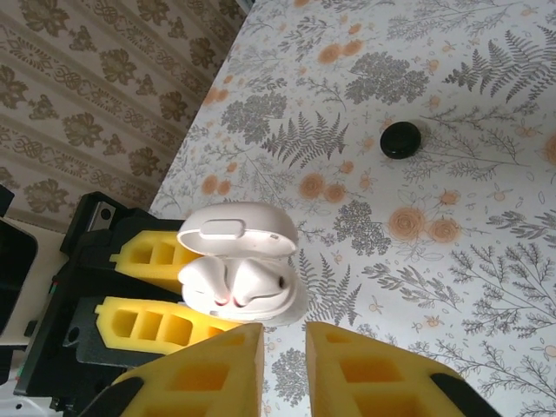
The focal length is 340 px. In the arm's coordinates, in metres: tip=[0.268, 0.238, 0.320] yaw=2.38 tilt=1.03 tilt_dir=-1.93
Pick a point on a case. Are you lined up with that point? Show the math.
Case: pixel (244, 281)
Going straight down, the gripper lands at: (457, 362)
Offset right in the picture ~ -0.017 m
Offset up in the picture ~ 0.018 m
Picture right, in the arm's axes = (cos(yaw), sin(yaw)) = (cos(2.38), sin(2.38)) = (-0.724, 0.690)
Picture up, in the arm's axes = (-sin(yaw), cos(yaw)) = (-0.690, -0.724)
Move = offset right * picture right + offset up * picture up = -0.017 * (-0.724, 0.690) + 0.018 * (-0.690, -0.724) = (0.000, -0.025) m
Target = tip + move = (0.268, 0.238) + (0.000, -0.025) = (0.268, 0.213) m
Length of the move = sqrt(0.000**2 + (-0.025)**2) = 0.025 m
Lined up (within 0.02 m)? 0.025 >= 0.02, so no
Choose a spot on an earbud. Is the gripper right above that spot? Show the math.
Earbud: pixel (203, 275)
Going straight down, the gripper lands at: (457, 362)
Offset right in the picture ~ -0.030 m
Offset up in the picture ~ 0.021 m
Picture right, in the arm's axes = (cos(yaw), sin(yaw)) = (cos(2.38), sin(2.38)) = (-0.724, 0.690)
Picture up, in the arm's axes = (-sin(yaw), cos(yaw)) = (-0.690, -0.724)
Move = offset right * picture right + offset up * picture up = -0.030 * (-0.724, 0.690) + 0.021 * (-0.690, -0.724) = (0.007, -0.036) m
Target = tip + move = (0.268, 0.238) + (0.007, -0.036) = (0.275, 0.202) m
Length of the move = sqrt(0.007**2 + (-0.036)**2) = 0.037 m
Lined up (within 0.02 m)? 0.037 >= 0.02, so no
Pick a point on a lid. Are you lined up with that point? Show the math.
Lid: pixel (227, 229)
Going straight down, the gripper lands at: (457, 362)
Offset right in the picture ~ -0.017 m
Offset up in the picture ~ 0.034 m
Picture right, in the arm's axes = (cos(yaw), sin(yaw)) = (cos(2.38), sin(2.38)) = (-0.724, 0.690)
Picture up, in the arm's axes = (-sin(yaw), cos(yaw)) = (-0.690, -0.724)
Move = offset right * picture right + offset up * picture up = -0.017 * (-0.724, 0.690) + 0.034 * (-0.690, -0.724) = (-0.011, -0.036) m
Target = tip + move = (0.268, 0.238) + (-0.011, -0.036) = (0.257, 0.202) m
Length of the move = sqrt((-0.011)**2 + (-0.036)**2) = 0.038 m
Lined up (within 0.02 m)? 0.038 >= 0.02, so no
